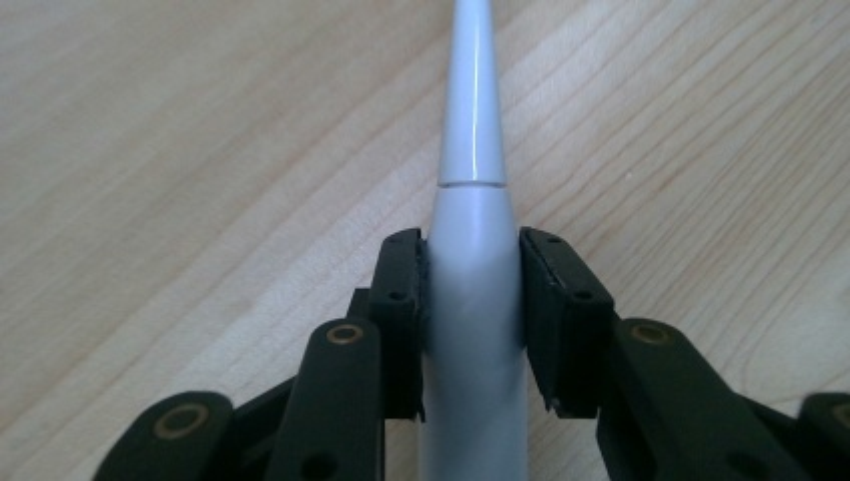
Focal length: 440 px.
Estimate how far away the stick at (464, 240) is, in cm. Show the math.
Physical size ≈ 1.9 cm
Edge pixels: (428, 240), (516, 240)
Size in the image = 516 - 428 = 88 px
Distance = focal length · physical size / size in the image = 440 · 1.9 / 88 = 9.5 cm
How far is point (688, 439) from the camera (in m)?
0.051
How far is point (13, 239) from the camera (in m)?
0.126
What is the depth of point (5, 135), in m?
0.128
